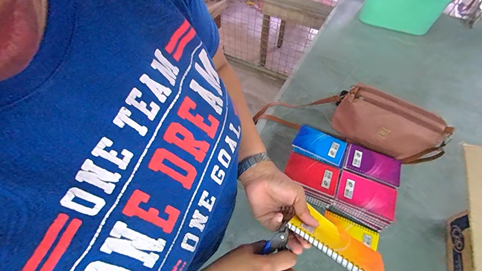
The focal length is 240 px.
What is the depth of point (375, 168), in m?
0.61
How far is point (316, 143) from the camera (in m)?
0.65
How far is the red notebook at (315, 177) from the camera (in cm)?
61.5
